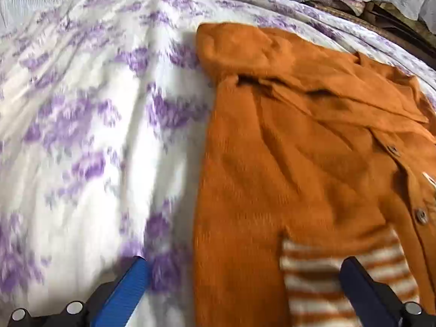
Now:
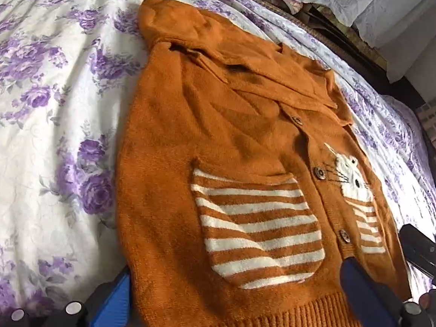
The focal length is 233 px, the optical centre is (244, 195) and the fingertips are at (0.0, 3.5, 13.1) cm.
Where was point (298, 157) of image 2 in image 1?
[397, 199]
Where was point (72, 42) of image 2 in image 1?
[123, 92]
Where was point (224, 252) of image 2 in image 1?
out of view
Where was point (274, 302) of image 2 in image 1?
out of view
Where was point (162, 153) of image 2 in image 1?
[245, 226]
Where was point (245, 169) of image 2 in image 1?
[340, 232]
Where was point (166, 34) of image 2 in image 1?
[230, 66]
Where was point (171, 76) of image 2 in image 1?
[245, 120]
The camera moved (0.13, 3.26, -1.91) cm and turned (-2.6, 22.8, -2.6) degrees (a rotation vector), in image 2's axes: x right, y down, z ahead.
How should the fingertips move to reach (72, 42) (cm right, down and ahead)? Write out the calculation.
Same point in image 1: (123, 92)
Lens distortion: too large to triangulate
Depth by eye ≈ 11.4 cm
Right of the camera ≈ -13.5 cm
Down from the camera ≈ -11.9 cm
From the fingertips = (right, down, depth) - fingertips = (-13.5, -11.9, 11.4) - (0.0, 3.5, 13.1) = (-13.5, -15.4, -1.7) cm
Would the fingertips close on that exact spot? no
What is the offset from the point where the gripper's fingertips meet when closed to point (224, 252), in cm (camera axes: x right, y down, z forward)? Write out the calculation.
Same point in image 1: out of view, so can't triangulate
Depth by eye ≈ 11.6 cm
Right of the camera = (x - centre x) × depth / focal length = (224 - 244) × 11.6 / 233 = -1.0 cm
Down from the camera = (y - centre y) × depth / focal length = (252 - 195) × 11.6 / 233 = 2.8 cm
From the fingertips = (right, down, depth) - fingertips = (-1.0, 2.8, 11.6) - (0.0, 3.5, 13.1) = (-1.0, -0.7, -1.5) cm
Would the fingertips close on that exact spot? yes
